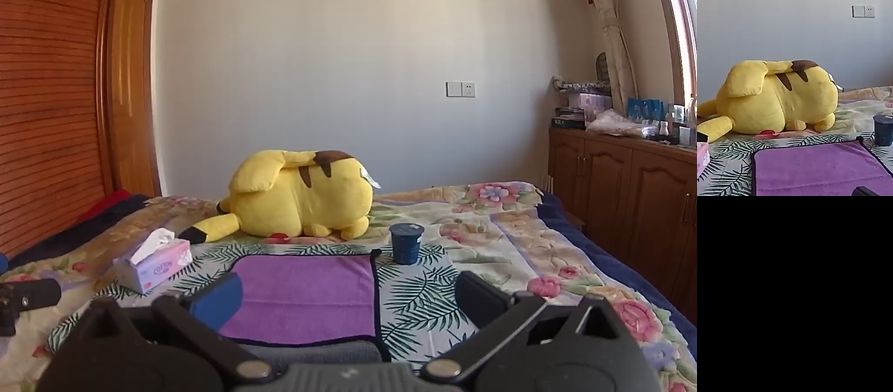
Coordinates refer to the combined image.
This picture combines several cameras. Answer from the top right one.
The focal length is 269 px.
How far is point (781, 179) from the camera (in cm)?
51.1
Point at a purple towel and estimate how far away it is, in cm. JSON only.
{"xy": [818, 180], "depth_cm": 49.7}
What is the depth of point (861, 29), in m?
1.669
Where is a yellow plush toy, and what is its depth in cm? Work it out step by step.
Location: (775, 103)
Edge pixels: (715, 97), (838, 97)
Size in pixels = 838 - 715 = 123 px
Real size ~ 37.2 cm
Depth = focal length * real size / size in pixels = 269 * 37.2 / 123 = 81.4 cm
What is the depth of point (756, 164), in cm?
57.3
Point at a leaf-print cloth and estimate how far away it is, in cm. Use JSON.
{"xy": [721, 176], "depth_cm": 54.0}
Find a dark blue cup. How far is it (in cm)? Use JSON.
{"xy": [884, 131], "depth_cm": 61.3}
